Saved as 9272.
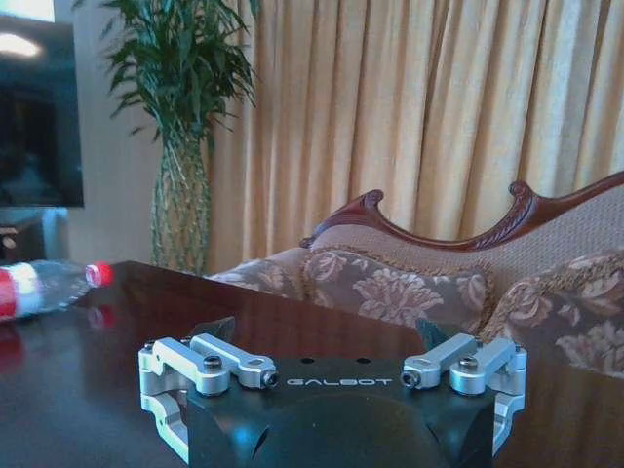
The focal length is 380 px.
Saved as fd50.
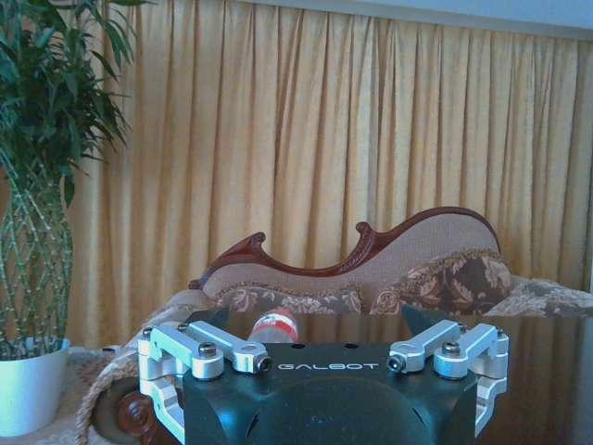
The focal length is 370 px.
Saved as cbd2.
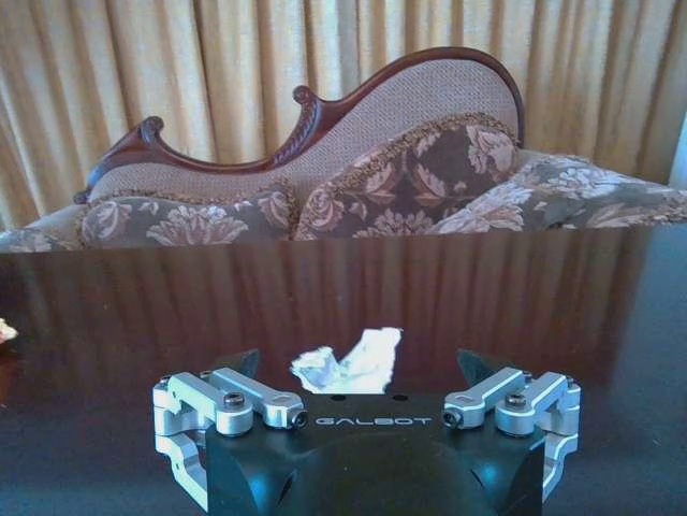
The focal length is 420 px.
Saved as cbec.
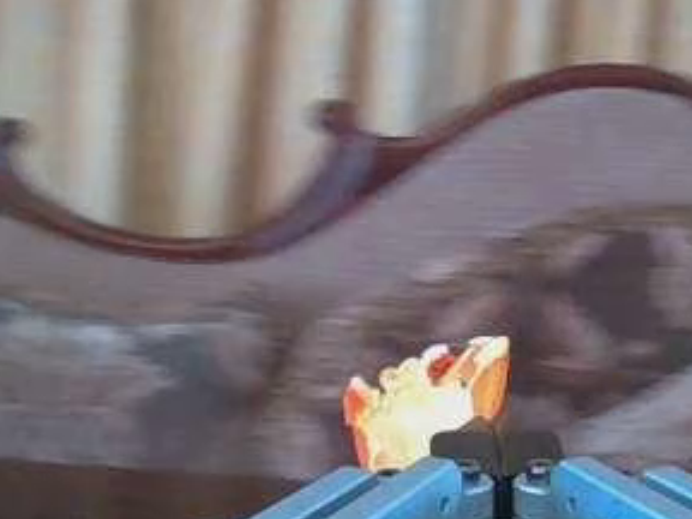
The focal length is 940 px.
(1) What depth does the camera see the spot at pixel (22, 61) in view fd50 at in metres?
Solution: 1.48m
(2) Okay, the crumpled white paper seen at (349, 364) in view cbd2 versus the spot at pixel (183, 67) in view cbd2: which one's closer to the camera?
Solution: the crumpled white paper seen at (349, 364) in view cbd2
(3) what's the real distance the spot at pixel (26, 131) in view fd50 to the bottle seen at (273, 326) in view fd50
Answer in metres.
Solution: 1.60m
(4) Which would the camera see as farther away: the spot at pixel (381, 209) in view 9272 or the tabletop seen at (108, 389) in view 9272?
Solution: the spot at pixel (381, 209) in view 9272
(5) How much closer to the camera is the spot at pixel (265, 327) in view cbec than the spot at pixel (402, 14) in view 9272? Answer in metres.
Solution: 0.51m
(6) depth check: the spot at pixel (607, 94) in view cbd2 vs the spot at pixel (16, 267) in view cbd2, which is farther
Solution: the spot at pixel (607, 94) in view cbd2
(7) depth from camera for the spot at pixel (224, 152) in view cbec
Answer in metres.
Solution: 2.18m
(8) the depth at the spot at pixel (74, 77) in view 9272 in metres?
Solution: 1.99m
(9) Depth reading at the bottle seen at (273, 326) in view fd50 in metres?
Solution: 0.48m
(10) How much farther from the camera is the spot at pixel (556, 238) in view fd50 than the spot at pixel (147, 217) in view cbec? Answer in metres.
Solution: 0.47m
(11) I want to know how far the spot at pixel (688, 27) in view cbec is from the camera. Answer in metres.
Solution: 2.11m
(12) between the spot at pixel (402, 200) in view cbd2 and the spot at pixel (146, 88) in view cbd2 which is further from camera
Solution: the spot at pixel (146, 88) in view cbd2
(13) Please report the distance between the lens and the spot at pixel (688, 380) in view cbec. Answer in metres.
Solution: 1.21m
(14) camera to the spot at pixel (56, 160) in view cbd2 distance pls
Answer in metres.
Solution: 2.08m
